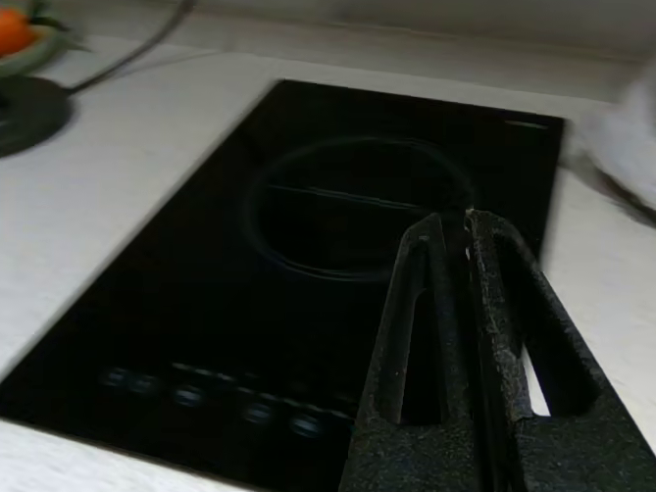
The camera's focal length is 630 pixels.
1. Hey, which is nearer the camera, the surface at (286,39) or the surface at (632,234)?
The surface at (632,234)
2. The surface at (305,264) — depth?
18.9 inches
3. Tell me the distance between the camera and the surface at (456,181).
21.1 inches
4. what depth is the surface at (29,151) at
25.3 inches
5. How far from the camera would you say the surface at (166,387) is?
16.1 inches
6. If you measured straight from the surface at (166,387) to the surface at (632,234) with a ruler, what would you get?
14.1 inches
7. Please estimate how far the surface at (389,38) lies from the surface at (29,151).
14.8 inches
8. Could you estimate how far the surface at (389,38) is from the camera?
27.2 inches
